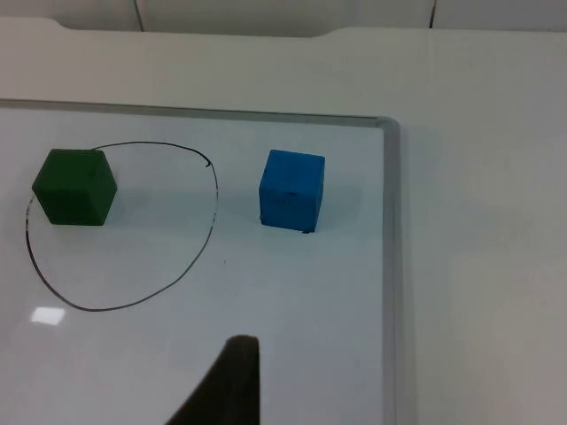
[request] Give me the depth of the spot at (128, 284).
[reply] 44.9 centimeters
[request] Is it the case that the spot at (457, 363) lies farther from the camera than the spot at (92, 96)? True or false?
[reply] false
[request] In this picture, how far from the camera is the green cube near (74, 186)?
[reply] 45.5 centimeters
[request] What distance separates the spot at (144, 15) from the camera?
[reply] 76.5 centimeters
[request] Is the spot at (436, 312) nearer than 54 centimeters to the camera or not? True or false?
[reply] true
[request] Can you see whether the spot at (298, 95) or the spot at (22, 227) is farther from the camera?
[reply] the spot at (298, 95)
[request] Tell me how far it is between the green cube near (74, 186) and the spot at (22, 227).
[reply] 8.0 centimeters
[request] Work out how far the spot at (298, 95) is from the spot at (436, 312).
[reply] 31.4 centimeters
